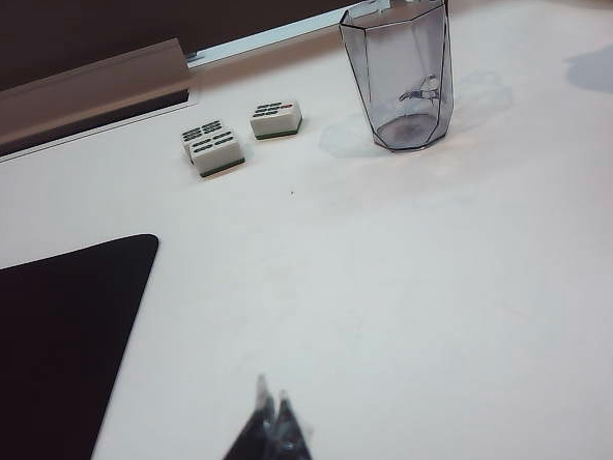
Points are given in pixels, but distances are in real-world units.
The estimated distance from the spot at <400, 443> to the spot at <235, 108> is 17.0 inches.
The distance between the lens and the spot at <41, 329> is 12.5 inches.
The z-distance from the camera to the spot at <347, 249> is 12.0 inches.
